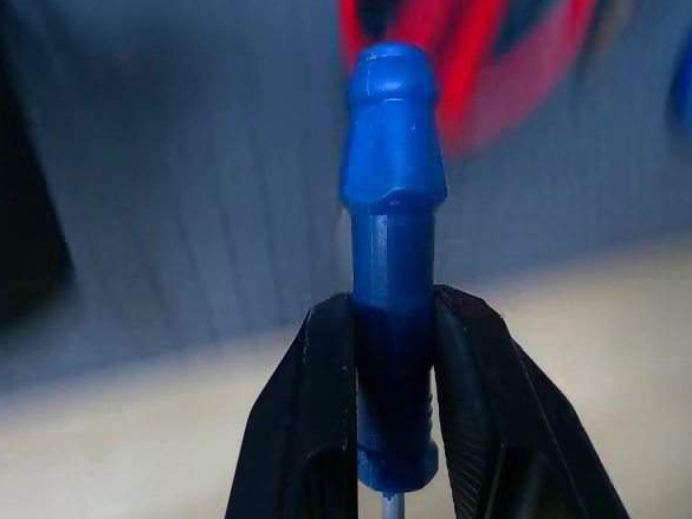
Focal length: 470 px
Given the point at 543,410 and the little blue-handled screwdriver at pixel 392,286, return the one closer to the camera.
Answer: The point at 543,410.
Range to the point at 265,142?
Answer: Approx. 24.3 cm.
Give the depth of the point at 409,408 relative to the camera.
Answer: Approx. 9.2 cm.
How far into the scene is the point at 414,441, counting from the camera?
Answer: Approx. 9.5 cm.
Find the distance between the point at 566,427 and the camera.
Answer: Approx. 6.3 cm.
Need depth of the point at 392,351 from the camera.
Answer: Approx. 8.9 cm.
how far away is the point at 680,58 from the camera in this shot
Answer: Approx. 27.0 cm.
